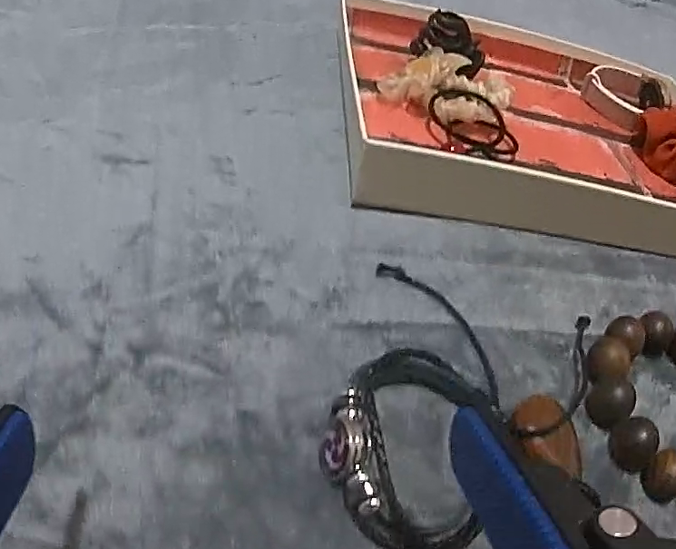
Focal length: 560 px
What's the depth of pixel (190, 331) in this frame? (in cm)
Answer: It's roughly 19.9 centimeters from the lens.
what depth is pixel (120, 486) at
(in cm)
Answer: It's roughly 15.3 centimeters from the lens.
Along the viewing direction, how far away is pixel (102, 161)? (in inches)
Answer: Its depth is about 10.3 inches.
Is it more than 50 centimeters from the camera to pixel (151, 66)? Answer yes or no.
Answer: no
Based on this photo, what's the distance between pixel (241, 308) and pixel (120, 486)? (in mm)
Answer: Around 84 millimeters.
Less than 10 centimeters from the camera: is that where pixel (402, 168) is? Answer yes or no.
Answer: no
